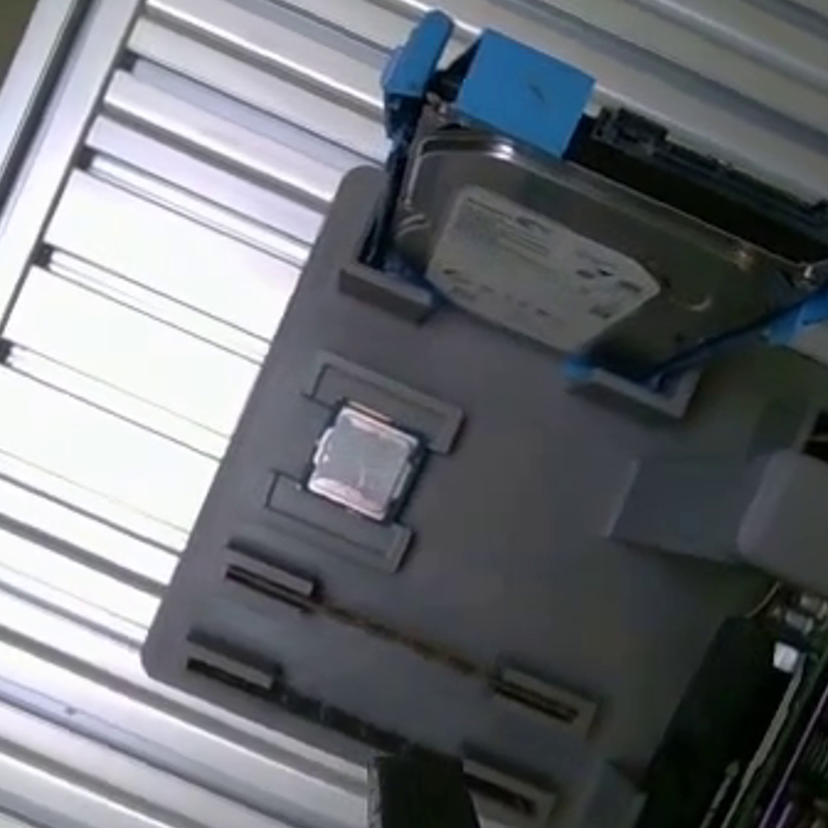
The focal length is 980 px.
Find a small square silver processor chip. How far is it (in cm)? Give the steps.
Location: (363, 462)
Edges: (318, 440), (409, 486)
Span in pixels = √((409 - 318)² + (486 - 440)²) = 102 px
Actual span ≈ 3.6 cm
Distance from the camera = focal length · actual span / span in pixels = 980 · 3.6 / 102 = 34.6 cm
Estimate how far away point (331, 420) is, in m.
0.348
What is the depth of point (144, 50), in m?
0.360
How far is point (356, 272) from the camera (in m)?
0.319
